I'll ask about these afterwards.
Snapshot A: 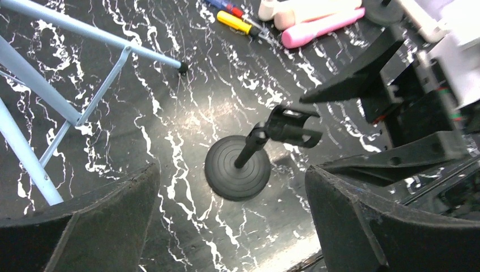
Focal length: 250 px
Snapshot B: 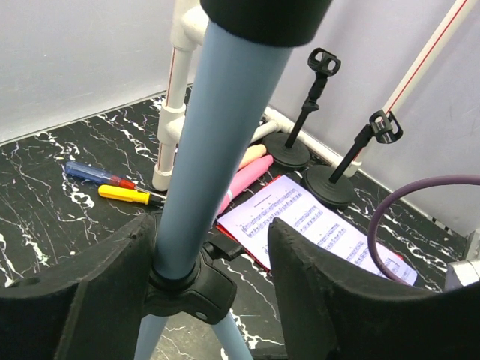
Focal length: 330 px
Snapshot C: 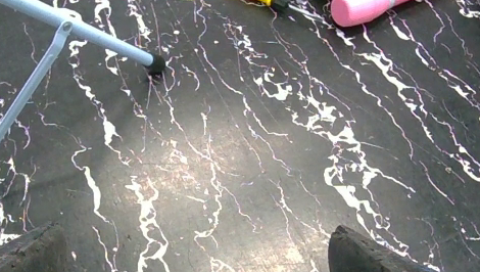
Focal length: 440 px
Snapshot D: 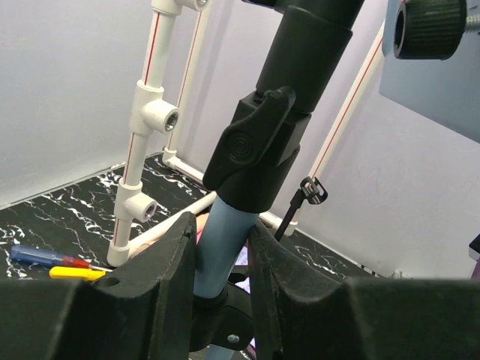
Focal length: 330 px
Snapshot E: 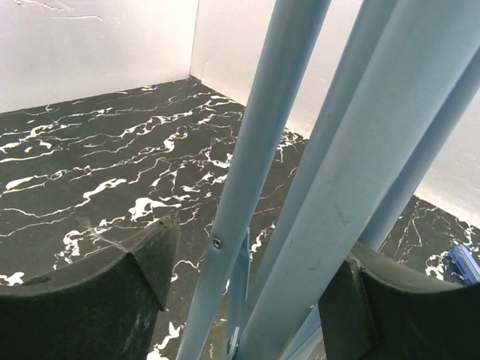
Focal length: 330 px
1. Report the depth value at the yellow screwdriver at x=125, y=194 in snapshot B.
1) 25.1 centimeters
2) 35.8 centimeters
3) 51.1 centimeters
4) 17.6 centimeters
3
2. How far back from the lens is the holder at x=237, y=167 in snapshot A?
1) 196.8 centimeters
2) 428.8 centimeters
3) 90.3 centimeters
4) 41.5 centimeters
4
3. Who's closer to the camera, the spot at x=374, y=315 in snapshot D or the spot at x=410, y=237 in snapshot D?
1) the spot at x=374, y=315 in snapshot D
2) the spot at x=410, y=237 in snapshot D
1
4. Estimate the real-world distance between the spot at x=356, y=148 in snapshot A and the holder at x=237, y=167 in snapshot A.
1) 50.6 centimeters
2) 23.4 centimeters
2
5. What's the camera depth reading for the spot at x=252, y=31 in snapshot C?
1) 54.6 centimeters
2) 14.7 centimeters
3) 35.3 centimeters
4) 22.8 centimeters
1
